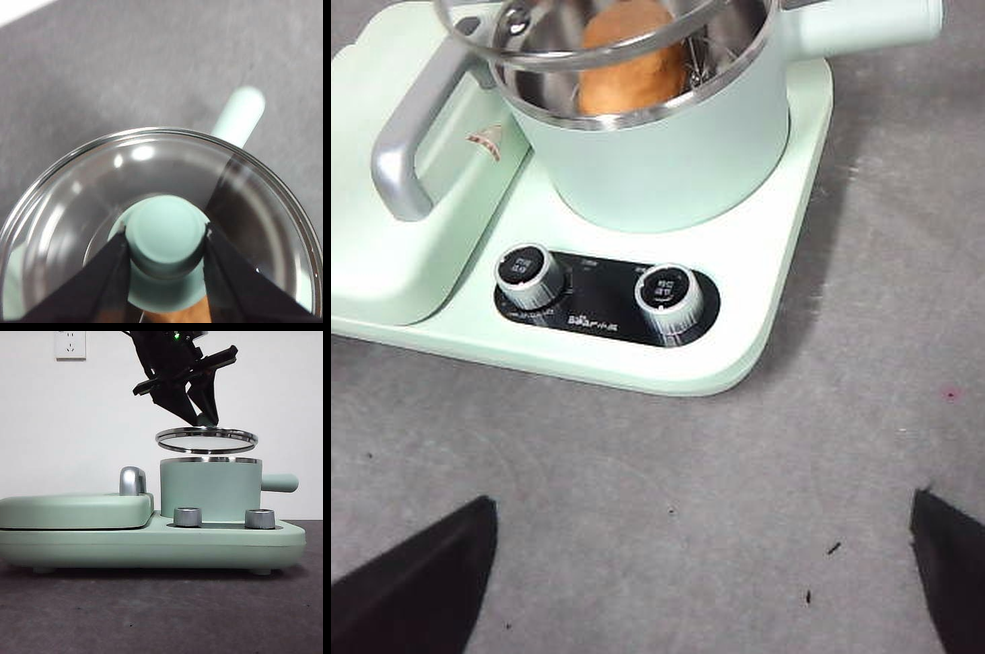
Operator: From the tips of the fingers, how far forward along the approach axis is the potato at [638, 65]?
Robot: 26.7 cm
Operator: what's the side-to-side gap from the fingers to the potato at [638, 65]
Robot: Left by 3.3 cm
Operator: Going by the picture from the wrist, should the gripper shift up or shift down to point at the potato at [638, 65]?
Robot: Up
